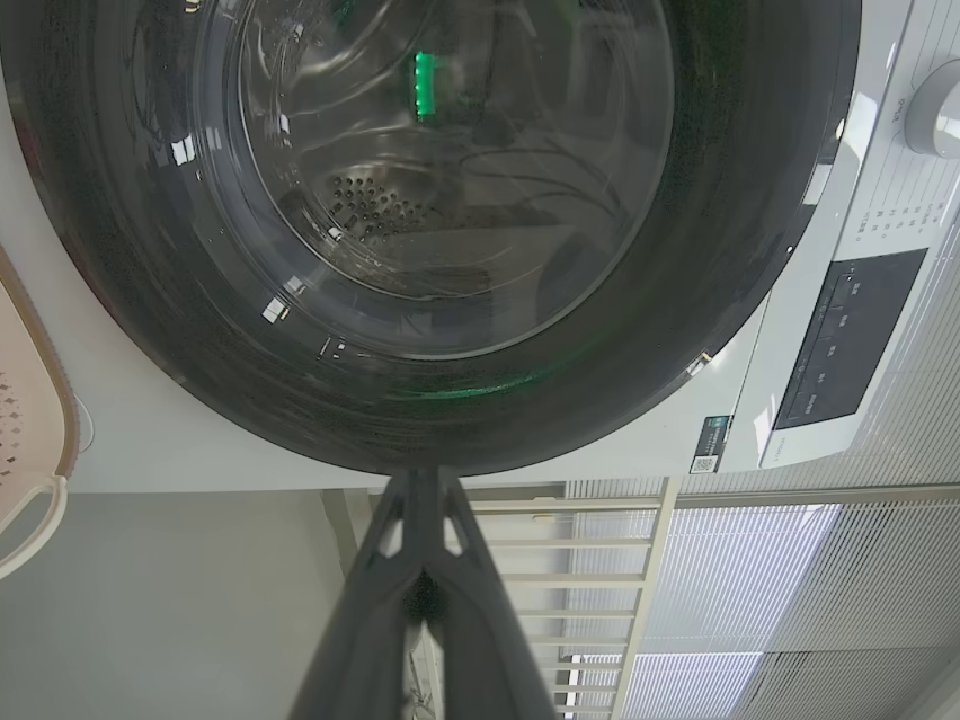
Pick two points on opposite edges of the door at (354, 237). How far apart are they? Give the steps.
Real size: about 47.0 cm
Edge pixels: (62, 237), (798, 237)
Size in pixels = 798 - 62 = 736 px
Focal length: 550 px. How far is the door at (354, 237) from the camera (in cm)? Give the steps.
Distance from the camera = focal length * real size / size in pixels = 550 * 47.0 / 736 = 35.1 cm
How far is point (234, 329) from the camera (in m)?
0.398
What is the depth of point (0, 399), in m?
0.444
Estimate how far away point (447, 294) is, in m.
0.426
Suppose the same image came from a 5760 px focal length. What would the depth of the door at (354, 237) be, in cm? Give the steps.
Distance from the camera = focal length * real size / size in pixels = 5760 * 47.0 / 736 = 367.8 cm
